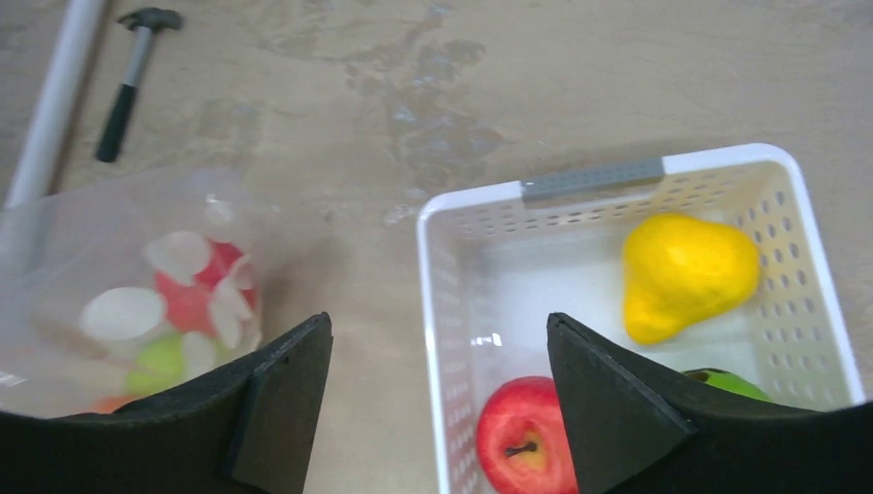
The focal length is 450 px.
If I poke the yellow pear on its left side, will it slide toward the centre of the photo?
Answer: No
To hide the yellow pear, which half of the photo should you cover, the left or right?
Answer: Right
